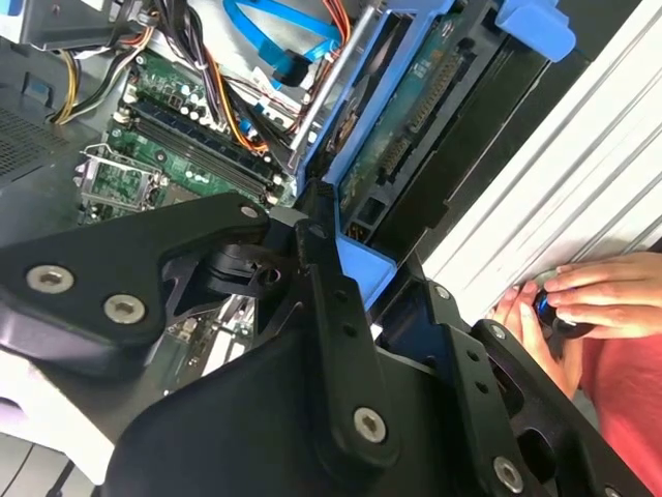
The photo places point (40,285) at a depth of 0.062 meters.
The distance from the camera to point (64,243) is 0.071 meters.
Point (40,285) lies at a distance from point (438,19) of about 0.122 meters.
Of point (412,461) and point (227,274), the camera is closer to point (412,461).
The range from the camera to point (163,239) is 0.084 meters.
